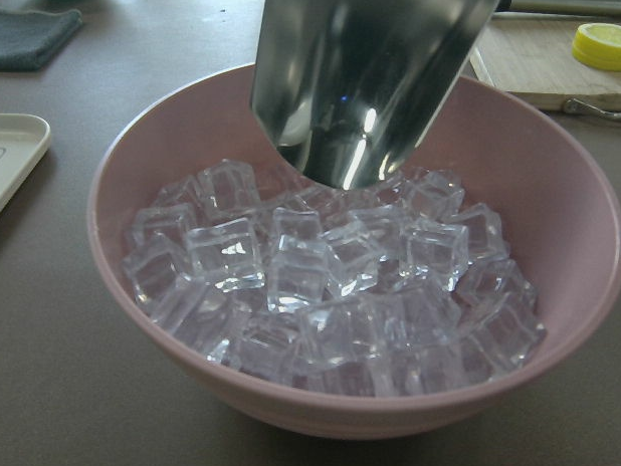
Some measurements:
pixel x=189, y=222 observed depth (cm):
20.9
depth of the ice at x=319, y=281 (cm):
18.8
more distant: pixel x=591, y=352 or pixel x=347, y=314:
pixel x=591, y=352
